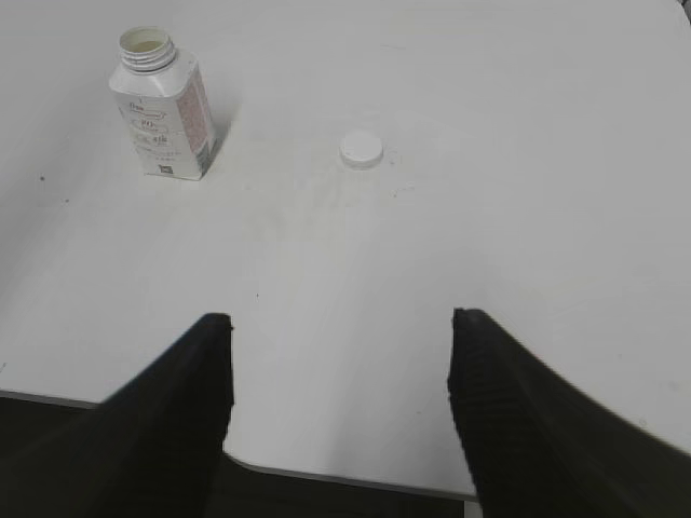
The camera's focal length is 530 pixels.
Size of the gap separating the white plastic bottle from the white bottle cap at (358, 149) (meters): 0.108 m
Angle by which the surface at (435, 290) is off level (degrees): 0 deg
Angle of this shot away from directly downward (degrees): 34 deg
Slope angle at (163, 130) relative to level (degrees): 89 deg
